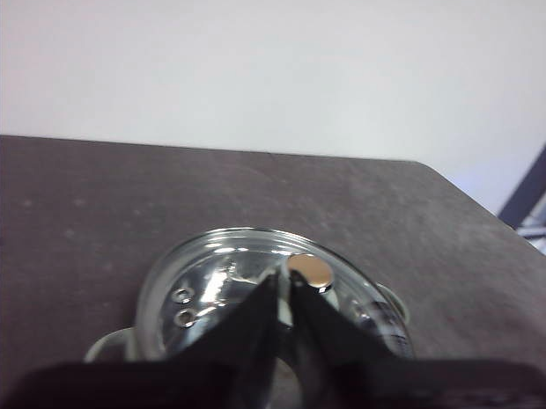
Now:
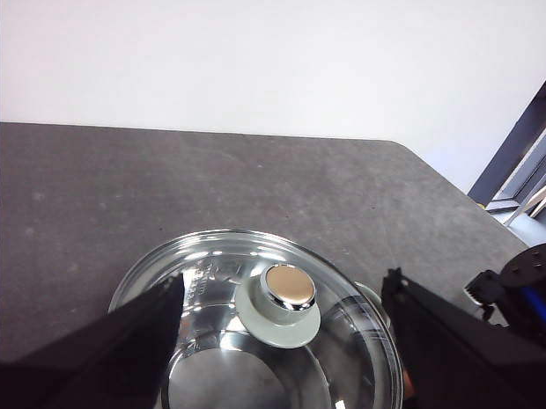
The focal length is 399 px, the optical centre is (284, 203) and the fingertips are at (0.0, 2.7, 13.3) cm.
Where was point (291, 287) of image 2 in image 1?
[310, 272]
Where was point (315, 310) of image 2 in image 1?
[333, 298]
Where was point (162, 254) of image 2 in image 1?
[190, 248]
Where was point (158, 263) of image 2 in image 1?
[185, 255]
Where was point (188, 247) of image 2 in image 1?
[214, 243]
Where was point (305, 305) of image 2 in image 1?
[322, 289]
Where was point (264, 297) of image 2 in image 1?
[284, 283]
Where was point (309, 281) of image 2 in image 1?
[327, 269]
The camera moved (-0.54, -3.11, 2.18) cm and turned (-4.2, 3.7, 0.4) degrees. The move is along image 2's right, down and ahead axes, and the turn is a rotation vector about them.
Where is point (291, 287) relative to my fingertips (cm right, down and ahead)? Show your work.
Same point in image 1: (310, 272)
Lens distortion: small
With the camera's turn undone = (310, 272) rotated by (4.2, -3.7, -0.4) degrees = (284, 242)
Disparity in y = 242 - 287 = -45 px
Pixels from centre = 242 - 203 = 39 px
Depth = (focal length × move down - pixels from centre × move ahead) / disparity = (399 × (-3.11) - 39 × 2.18) / (-45) = (-1240.89 - 85.02) / (-45) = -1325.91 / (-45) = 29.5 cm
Right of the camera = (x - centre x) × depth / focal length = (291 - 284) × 29.5 / 399 = 0.5 cm
Down from the camera = (y - centre y) × depth / focal length = (287 - 203) × 29.5 / 399 = 6.2 cm
From the fingertips = (right, down, depth) - fingertips = (0.5, 6.2, 29.5) - (0.0, 2.7, 13.3) = (0.5, 3.5, 16.2) cm
Between the fingers? no
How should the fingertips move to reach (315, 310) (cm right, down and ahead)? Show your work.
Same point in image 1: (333, 298)
Lens distortion: small
With the camera's turn undone = (333, 298) rotated by (4.2, -3.7, -0.4) degrees = (307, 267)
Disparity in y = 267 - 310 = -43 px
Pixels from centre = 267 - 203 = 64 px
Depth = (focal length × move down - pixels from centre × move ahead) / disparity = (399 × (-3.11) - 64 × 2.18) / (-43) = (-1240.89 - 139.52) / (-43) = -1380.41 / (-43) = 32.1 cm
Right of the camera = (x - centre x) × depth / focal length = (315 - 284) × 32.1 / 399 = 2.5 cm
Down from the camera = (y - centre y) × depth / focal length = (310 - 203) × 32.1 / 399 = 8.6 cm
From the fingertips = (right, down, depth) - fingertips = (2.5, 8.6, 32.1) - (0.0, 2.7, 13.3) = (2.5, 5.9, 18.8) cm
Between the fingers? no
